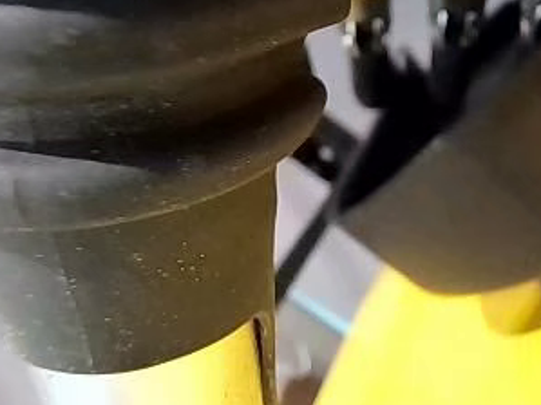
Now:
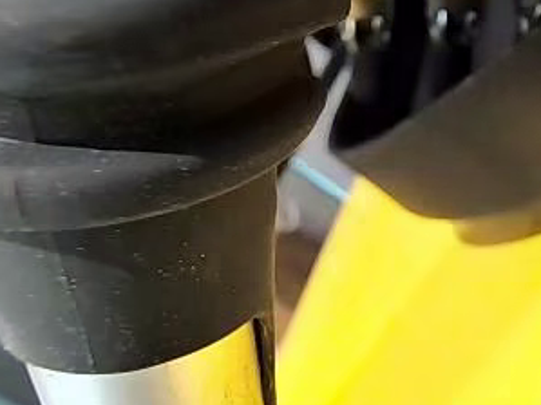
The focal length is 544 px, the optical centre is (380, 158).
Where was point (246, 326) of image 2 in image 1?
on the gripper
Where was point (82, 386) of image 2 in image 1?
on the gripper
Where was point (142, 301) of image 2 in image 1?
on the gripper
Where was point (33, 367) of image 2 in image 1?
on the gripper
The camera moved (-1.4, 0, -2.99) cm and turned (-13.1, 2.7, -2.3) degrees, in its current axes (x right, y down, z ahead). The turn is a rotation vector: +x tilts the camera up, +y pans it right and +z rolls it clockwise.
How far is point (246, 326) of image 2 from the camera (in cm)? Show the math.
Same point in image 1: it moves with the camera, so can't triangulate
Depth by eye ~ 7.6 cm
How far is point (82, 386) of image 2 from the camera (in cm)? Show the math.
Same point in image 1: it moves with the camera, so can't triangulate
Depth by eye ~ 7.0 cm
